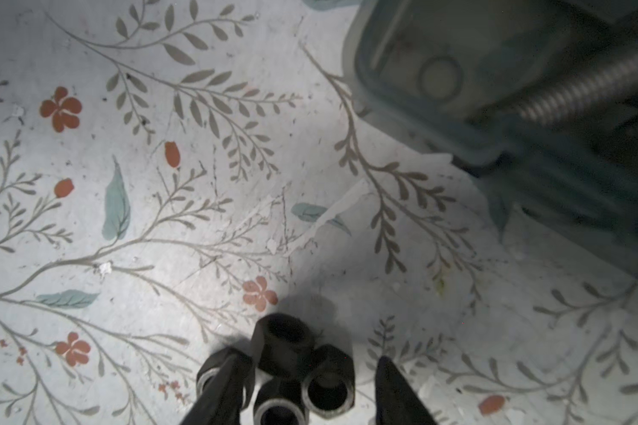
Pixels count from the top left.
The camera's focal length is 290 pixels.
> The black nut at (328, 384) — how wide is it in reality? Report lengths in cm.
1.9 cm
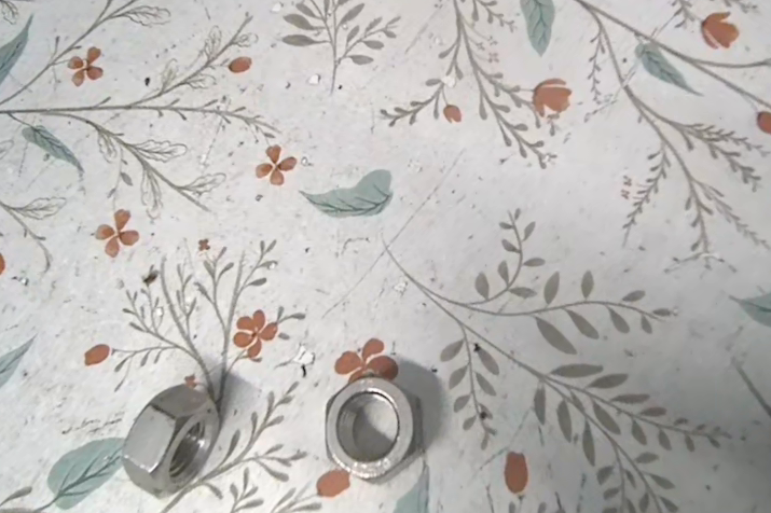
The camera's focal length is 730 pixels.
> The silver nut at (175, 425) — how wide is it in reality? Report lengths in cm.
2.2 cm
